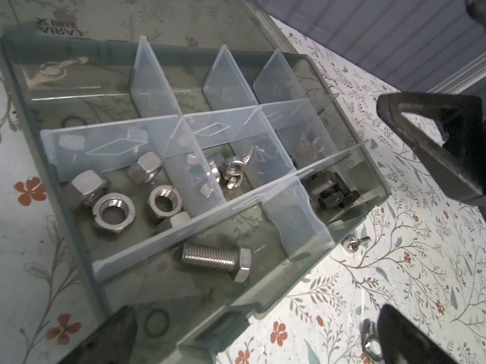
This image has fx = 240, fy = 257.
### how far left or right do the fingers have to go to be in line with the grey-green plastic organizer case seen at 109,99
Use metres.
0.119 metres to the left.

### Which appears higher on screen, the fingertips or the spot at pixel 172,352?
The fingertips.

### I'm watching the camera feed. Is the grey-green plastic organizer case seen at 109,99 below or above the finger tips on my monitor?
Above.

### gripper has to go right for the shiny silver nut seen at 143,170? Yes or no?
No.

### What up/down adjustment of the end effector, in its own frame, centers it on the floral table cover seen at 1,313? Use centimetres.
2.4 centimetres down.

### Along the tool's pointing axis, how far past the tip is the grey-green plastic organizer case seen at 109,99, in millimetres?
Approximately 142 millimetres.

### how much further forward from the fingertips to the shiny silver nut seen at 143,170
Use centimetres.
Approximately 8.8 centimetres.

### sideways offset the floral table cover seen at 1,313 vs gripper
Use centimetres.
12.8 centimetres to the left.

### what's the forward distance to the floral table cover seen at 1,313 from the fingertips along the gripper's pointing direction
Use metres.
Approximately 0.019 metres.

